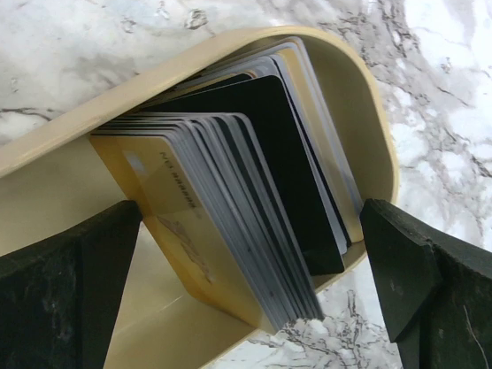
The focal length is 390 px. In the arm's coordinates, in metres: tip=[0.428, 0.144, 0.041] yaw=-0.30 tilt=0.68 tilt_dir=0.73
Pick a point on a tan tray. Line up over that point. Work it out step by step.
Tan tray: pixel (37, 185)
Spot straight below the gripper: (250, 206)
Error right in the image ≈ -0.074 m
Error up in the image ≈ 0.010 m
Image right, in the arm's axes = (cos(yaw), sin(yaw)) = (cos(-0.30), sin(-0.30)) = (0.955, -0.296)
Image up, in the arm's axes = (-sin(yaw), cos(yaw)) = (0.296, 0.955)
Move = error right × image right + error up × image up = -0.074 × (0.955, -0.296) + 0.010 × (0.296, 0.955) = (-0.068, 0.031) m
Target = tip + move = (0.428, 0.144) + (-0.068, 0.031) = (0.360, 0.175) m
Length of the move = √((-0.068)² + 0.031²) = 0.075 m
Lined up before moving (within 0.02 m)? 0.075 ≥ 0.02, so no
